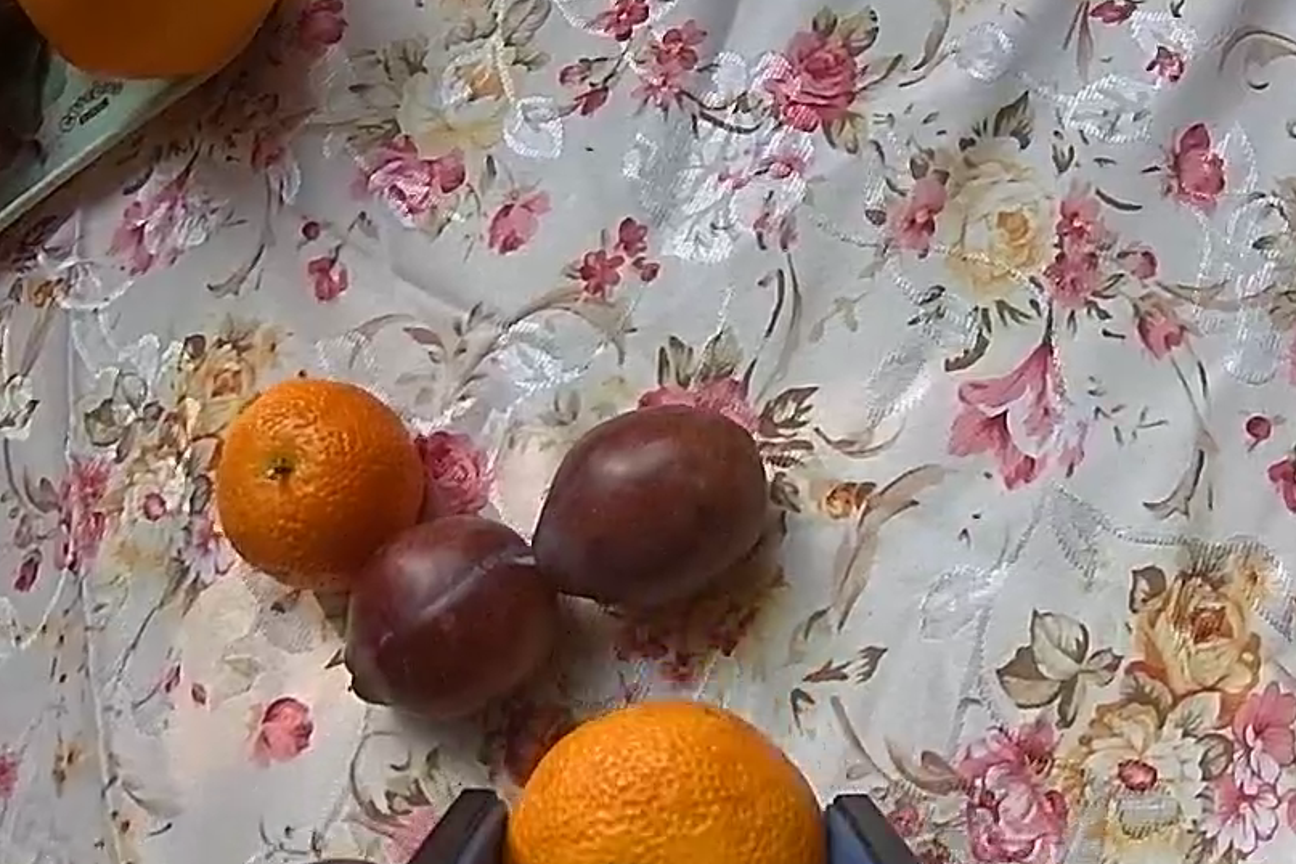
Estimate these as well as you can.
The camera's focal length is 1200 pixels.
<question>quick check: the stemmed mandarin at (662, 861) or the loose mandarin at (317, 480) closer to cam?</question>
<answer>stemmed mandarin</answer>
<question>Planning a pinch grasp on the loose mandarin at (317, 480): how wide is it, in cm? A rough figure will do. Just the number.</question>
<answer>4</answer>
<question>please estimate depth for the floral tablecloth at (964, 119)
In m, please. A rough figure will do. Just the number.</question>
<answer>0.22</answer>
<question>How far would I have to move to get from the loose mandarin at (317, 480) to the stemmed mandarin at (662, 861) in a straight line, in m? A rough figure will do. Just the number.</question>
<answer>0.12</answer>
